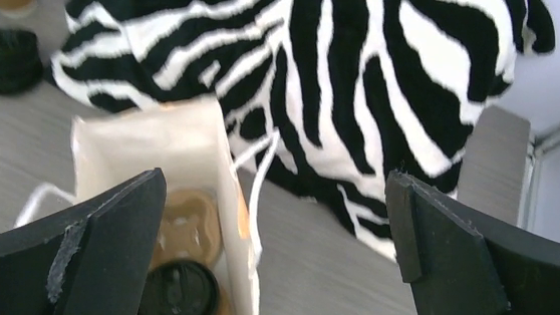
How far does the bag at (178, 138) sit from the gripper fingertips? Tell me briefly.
Right now, the bag at (178, 138) is 24.0cm from the gripper tips.
